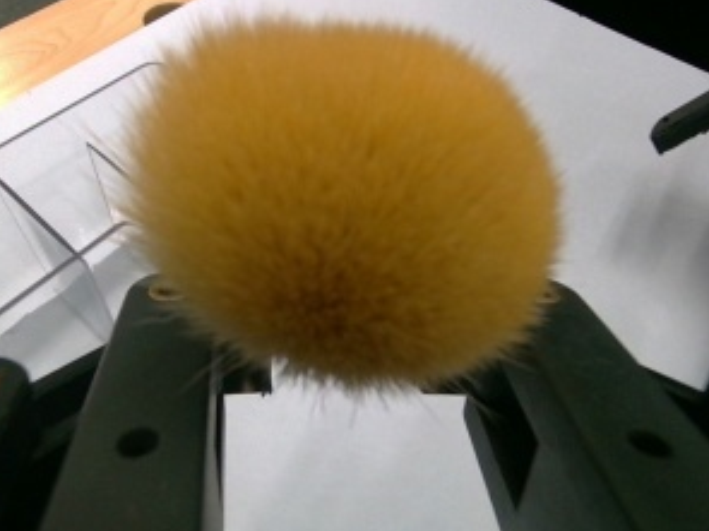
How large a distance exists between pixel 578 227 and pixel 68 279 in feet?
1.002

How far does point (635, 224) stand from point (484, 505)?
21.9 cm

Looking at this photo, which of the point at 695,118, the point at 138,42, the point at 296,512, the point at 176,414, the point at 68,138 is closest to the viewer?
the point at 176,414

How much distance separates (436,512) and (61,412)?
0.208m

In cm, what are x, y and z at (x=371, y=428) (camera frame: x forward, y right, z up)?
(25.7, 0.7, -7.9)

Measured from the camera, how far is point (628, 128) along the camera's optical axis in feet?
1.371

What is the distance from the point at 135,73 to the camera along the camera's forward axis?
0.708 feet

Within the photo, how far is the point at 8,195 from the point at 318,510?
0.184 meters

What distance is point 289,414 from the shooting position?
0.252 metres

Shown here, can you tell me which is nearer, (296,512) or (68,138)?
(68,138)

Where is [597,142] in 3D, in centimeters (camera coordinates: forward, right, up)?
(40.2, 17.6, 9.0)

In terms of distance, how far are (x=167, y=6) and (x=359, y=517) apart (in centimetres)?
42.3

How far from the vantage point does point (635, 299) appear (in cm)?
33.0

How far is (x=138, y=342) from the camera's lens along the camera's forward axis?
0.071 meters

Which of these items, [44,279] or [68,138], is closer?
[44,279]

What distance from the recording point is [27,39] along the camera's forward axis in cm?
38.3

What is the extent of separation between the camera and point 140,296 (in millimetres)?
82

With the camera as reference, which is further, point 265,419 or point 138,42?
point 138,42

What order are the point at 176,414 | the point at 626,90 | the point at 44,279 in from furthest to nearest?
the point at 626,90 → the point at 44,279 → the point at 176,414

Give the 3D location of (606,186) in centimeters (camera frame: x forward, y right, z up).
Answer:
(37.9, 17.2, 5.5)

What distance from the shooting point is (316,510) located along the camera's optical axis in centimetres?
23.2

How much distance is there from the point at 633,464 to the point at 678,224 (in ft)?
1.215

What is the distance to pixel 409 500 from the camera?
242 millimetres
